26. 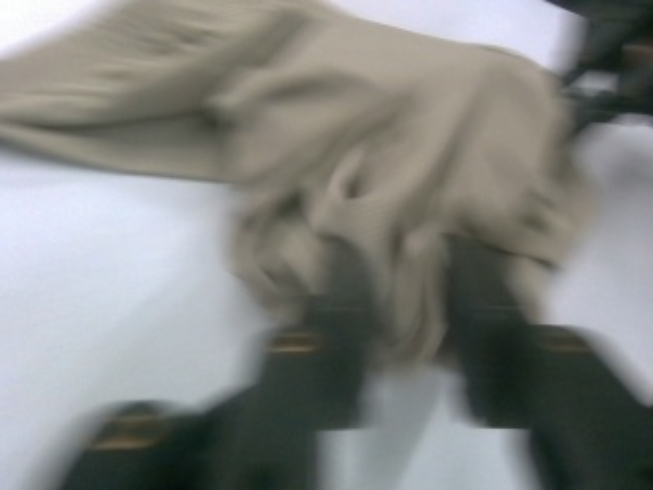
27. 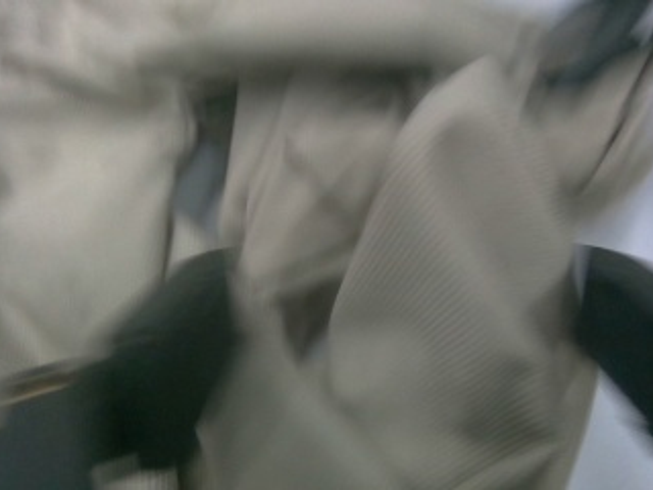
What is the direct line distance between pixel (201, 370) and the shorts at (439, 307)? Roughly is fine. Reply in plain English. approx 49 mm
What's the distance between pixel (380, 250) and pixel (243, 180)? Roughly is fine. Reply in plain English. I'd say 63 mm.
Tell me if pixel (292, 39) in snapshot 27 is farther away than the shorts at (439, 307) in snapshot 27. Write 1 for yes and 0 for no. 1
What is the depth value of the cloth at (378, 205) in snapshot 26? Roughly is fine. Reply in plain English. It's 126 mm away.
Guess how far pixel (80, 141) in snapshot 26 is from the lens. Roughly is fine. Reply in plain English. It's 220 mm away.
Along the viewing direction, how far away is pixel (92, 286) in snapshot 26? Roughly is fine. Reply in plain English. The depth is 182 mm.
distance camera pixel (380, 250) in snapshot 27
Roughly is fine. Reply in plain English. Somewhere near 100 mm.
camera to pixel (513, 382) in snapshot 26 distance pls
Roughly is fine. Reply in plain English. Around 73 mm.
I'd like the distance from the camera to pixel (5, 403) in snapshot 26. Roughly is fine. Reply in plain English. 152 mm from the camera.
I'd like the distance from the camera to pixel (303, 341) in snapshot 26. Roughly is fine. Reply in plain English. Maybe 72 mm.
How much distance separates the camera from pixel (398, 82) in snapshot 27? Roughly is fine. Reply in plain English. Depth: 171 mm.
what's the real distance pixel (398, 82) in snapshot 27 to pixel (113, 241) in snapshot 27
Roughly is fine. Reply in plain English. I'd say 116 mm.
